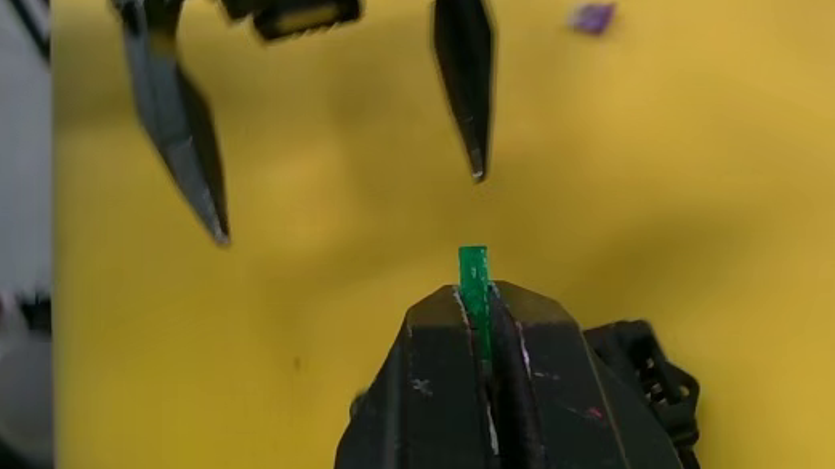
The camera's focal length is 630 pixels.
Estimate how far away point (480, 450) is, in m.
0.06
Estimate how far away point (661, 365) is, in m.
0.18
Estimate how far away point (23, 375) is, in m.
0.39
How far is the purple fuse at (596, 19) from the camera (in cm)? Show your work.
True size ≈ 1.9 cm
Endpoints: (569, 19), (611, 19)
Size in the image = 611 - 569 = 42 px
Distance from the camera = focal length * true size / size in the image = 630 * 1.9 / 42 = 28.5 cm
